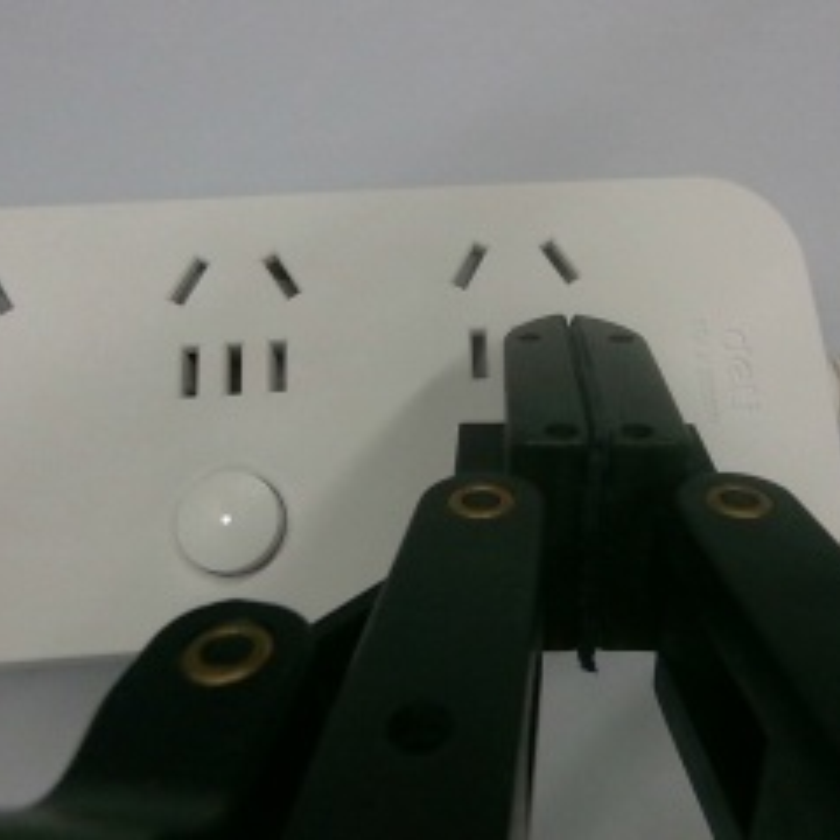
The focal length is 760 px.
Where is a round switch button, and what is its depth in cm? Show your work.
Pixel: (229, 516)
Opposite edges: (176, 521), (285, 521)
Span in the image = 285 − 176 = 109 px
Actual span ≈ 1.5 cm
Distance from the camera = focal length × actual span ÷ span in the image = 760 × 1.5 ÷ 109 = 10.5 cm
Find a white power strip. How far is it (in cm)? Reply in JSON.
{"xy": [103, 393], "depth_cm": 11.0}
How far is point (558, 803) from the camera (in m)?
0.125
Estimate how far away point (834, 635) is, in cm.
5.8
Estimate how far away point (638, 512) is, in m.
0.081
